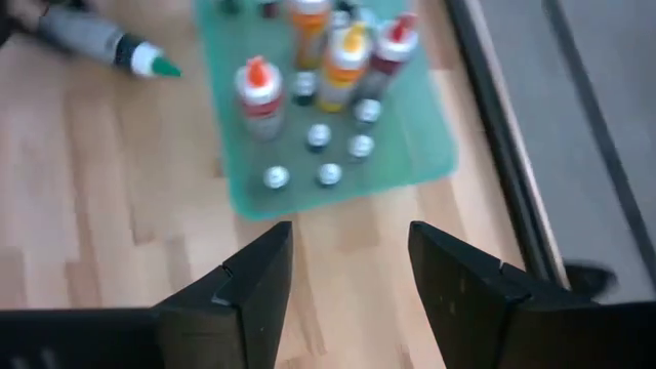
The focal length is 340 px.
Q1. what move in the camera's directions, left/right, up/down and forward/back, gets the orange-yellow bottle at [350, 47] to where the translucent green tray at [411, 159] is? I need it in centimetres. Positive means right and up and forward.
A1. 6.9, -7.5, 9.7

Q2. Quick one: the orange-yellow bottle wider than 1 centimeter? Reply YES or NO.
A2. YES

